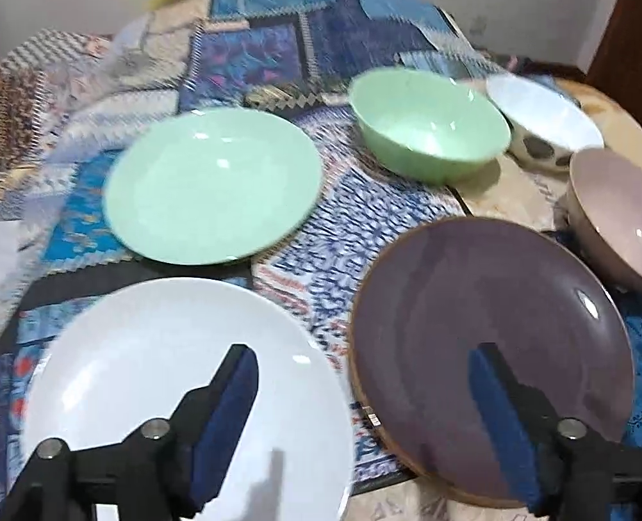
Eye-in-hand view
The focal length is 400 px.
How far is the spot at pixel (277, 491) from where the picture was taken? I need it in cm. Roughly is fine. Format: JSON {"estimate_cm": 18}
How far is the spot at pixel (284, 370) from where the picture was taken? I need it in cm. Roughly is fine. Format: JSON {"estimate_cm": 22}
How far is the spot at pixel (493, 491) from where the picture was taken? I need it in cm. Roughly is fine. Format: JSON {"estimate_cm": 15}
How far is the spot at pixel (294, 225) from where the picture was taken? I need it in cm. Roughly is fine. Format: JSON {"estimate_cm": 28}
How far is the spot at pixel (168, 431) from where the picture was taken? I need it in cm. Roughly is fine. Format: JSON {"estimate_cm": 7}
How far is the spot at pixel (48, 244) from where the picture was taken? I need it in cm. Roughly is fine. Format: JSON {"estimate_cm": 28}
